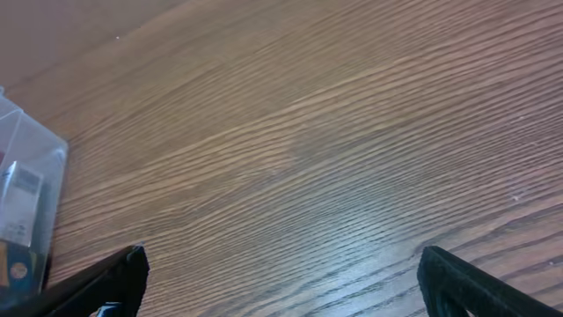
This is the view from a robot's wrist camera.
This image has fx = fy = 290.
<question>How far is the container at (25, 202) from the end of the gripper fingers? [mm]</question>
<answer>329 mm</answer>
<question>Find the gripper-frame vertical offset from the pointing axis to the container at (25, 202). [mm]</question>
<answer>down by 94 mm</answer>
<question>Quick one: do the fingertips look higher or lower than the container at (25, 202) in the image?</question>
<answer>lower</answer>
